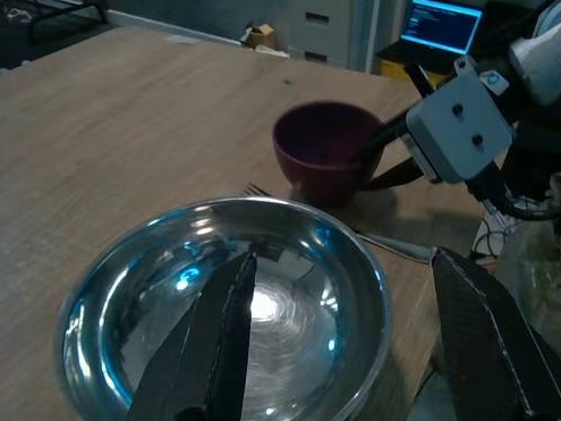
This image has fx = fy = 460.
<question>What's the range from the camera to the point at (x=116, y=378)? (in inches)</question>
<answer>10</answer>
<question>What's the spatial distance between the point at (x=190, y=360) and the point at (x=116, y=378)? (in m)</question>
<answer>0.20</answer>
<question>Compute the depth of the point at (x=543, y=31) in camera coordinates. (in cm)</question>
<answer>29</answer>
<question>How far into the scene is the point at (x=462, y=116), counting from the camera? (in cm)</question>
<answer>29</answer>
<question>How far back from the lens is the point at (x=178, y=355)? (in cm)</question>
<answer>7</answer>
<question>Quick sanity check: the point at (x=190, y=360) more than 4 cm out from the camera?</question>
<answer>yes</answer>
